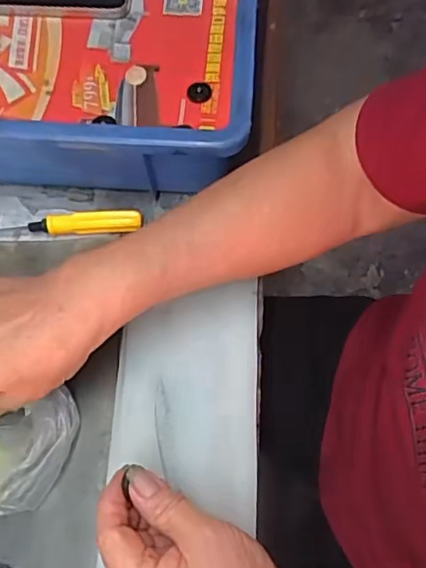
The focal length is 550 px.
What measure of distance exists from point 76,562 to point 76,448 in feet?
0.228

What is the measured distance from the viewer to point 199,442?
34.9 centimetres

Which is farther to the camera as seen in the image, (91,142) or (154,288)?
(91,142)

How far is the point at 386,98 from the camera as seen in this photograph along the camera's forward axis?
1.044 feet

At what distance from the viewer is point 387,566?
34.1 cm

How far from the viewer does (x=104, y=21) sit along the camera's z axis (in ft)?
1.700

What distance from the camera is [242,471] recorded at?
0.339 m

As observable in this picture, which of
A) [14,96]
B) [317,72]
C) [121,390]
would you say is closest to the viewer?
[121,390]

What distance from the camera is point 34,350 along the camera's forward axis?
30.5 centimetres

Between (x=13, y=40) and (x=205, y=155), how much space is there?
0.248 m

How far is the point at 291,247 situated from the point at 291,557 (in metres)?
0.242

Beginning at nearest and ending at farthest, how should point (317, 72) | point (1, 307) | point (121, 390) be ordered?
point (1, 307)
point (121, 390)
point (317, 72)

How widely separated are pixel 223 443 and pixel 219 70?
315 mm

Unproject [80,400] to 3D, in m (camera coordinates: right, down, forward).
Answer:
(-0.089, 0.079, 0.368)

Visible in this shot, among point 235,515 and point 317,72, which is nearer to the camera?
point 235,515

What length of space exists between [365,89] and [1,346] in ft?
3.946

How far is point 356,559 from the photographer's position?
1.187 ft

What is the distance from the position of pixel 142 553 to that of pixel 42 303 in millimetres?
145

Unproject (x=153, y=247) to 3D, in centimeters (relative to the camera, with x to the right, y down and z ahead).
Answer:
(-3.4, -2.0, 32.4)

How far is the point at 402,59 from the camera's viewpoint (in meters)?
1.319

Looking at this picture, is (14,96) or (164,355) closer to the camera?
(164,355)

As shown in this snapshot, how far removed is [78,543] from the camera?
326 mm

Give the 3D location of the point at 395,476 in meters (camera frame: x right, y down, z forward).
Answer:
(0.121, 0.127, 0.352)
